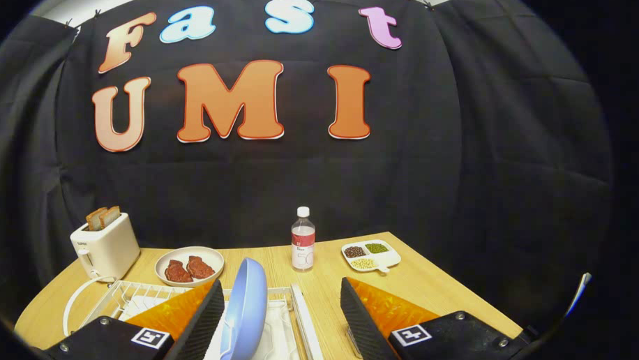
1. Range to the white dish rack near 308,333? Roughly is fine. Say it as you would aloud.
Twenty-two centimetres.
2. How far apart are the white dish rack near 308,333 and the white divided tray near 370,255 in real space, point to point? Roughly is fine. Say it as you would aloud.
Forty-one centimetres.
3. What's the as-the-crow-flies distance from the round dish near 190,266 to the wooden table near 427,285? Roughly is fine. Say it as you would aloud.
Sixty-one centimetres.
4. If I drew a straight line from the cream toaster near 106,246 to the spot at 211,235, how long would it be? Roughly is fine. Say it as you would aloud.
Thirty-nine centimetres.
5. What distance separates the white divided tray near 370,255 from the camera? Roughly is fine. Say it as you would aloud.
Sixty centimetres.
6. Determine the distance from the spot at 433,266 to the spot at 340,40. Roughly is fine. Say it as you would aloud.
Eighty-eight centimetres.
